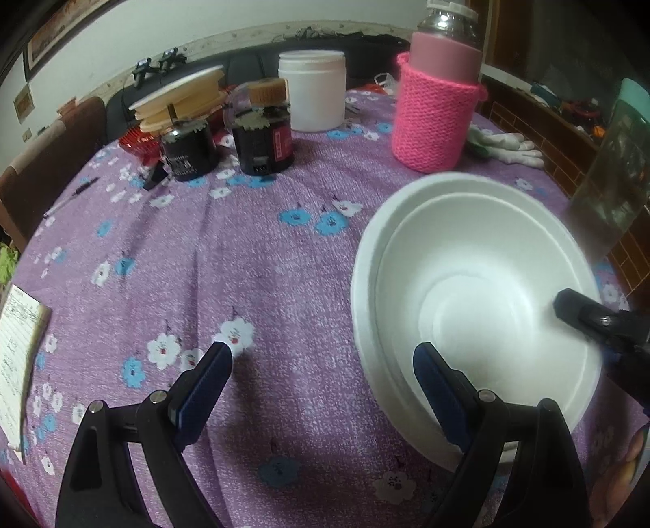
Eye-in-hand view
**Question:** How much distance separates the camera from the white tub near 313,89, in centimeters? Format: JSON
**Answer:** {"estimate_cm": 23.4}

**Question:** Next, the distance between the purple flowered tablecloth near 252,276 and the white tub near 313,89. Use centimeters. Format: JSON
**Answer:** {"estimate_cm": 23.4}

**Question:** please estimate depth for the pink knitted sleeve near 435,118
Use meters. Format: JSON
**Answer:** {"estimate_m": 0.175}

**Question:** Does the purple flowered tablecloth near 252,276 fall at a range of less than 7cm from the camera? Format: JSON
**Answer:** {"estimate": false}

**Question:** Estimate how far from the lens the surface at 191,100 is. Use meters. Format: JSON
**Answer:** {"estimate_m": 0.230}

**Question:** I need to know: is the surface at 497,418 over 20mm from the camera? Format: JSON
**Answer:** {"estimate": true}

